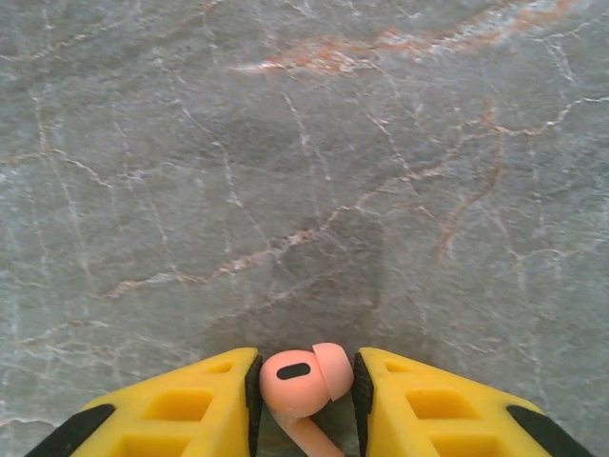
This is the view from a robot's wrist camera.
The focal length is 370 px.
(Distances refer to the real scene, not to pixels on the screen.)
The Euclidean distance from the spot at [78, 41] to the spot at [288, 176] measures 3 inches.
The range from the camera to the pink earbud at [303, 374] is 3 inches.
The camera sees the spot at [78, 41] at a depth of 4 inches.
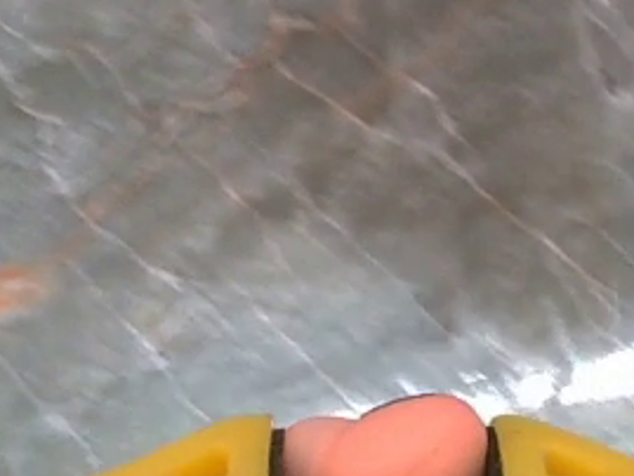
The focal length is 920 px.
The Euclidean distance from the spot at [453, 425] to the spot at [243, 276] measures 2 inches.
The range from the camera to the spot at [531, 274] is 5 inches.
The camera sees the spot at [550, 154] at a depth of 5 inches.
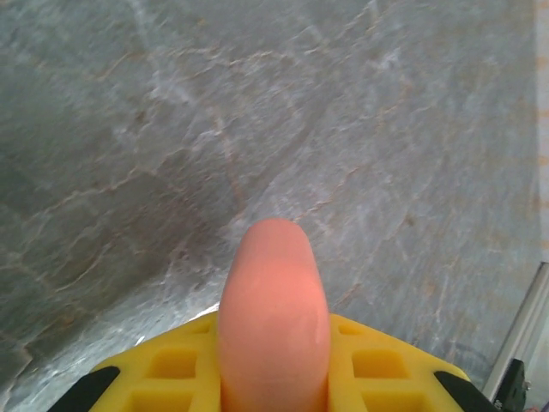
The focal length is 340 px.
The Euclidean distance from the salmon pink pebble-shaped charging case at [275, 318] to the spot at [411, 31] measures 9 inches.
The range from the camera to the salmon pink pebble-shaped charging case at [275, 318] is 2 inches.
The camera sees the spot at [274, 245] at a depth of 3 inches.
